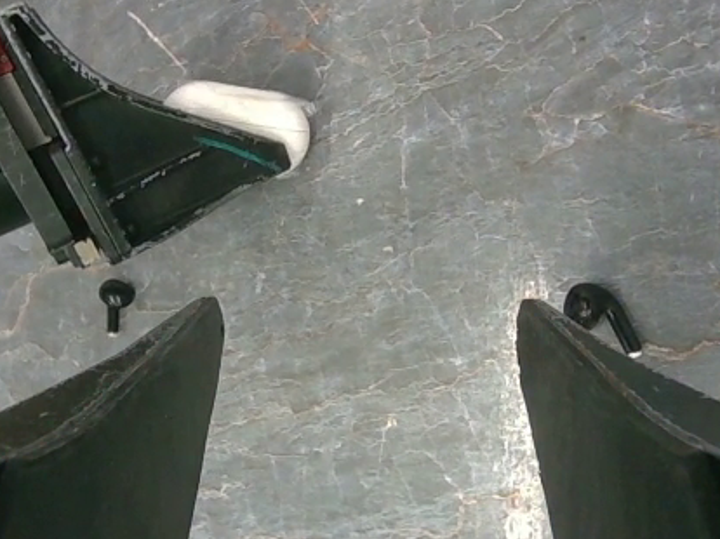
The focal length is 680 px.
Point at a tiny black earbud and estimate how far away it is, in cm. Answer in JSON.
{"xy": [592, 301], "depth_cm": 24.0}
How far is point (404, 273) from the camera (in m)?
0.29
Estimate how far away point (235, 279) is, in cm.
33.9
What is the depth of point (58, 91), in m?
0.24
